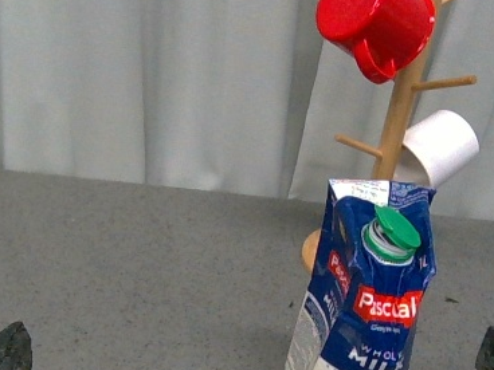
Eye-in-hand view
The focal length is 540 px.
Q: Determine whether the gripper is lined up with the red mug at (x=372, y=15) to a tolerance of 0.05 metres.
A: No
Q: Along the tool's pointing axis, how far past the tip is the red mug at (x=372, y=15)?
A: Something like 13.9 inches.
